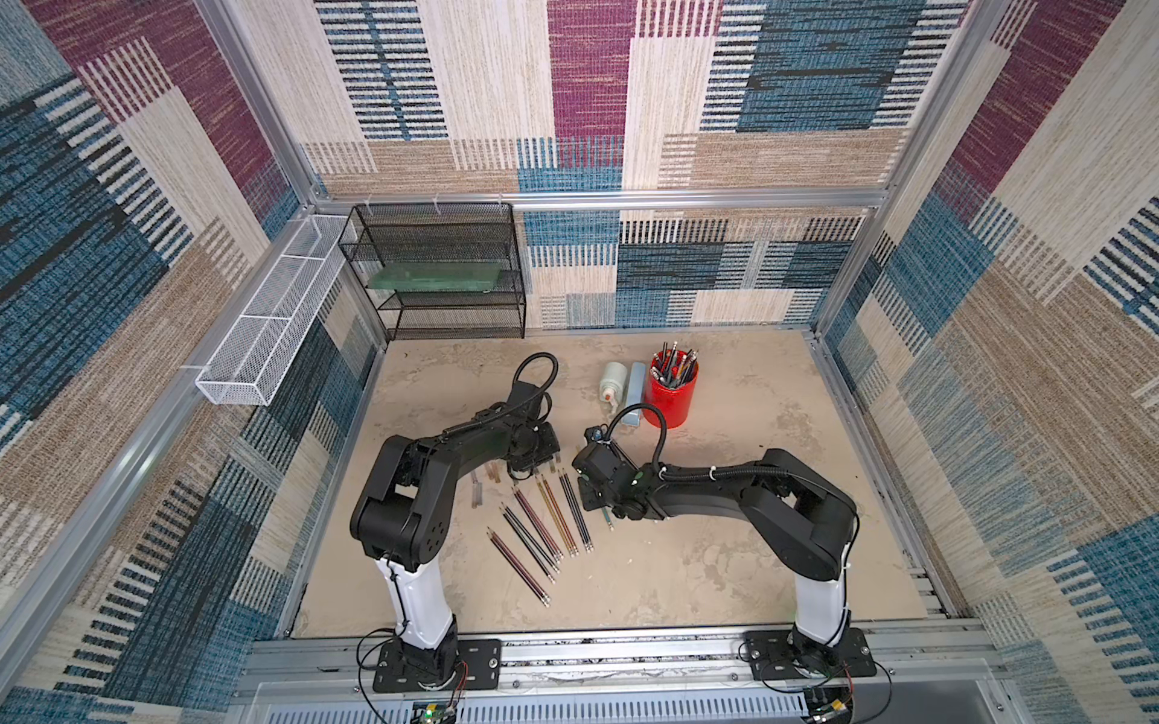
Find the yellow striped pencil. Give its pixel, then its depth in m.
(539, 483), 0.953 m
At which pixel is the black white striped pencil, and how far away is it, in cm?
(509, 521), 90.3 cm
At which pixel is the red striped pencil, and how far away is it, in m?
(503, 544), 0.872 m
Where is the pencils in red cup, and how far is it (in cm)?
(672, 367), 97.2 cm
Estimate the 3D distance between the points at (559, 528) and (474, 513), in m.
0.176
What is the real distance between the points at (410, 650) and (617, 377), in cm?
63.5
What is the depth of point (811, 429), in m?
1.035
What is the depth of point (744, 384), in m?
1.124
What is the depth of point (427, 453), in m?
0.550
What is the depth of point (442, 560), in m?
0.860
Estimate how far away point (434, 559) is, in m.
0.529
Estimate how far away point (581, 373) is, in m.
1.145
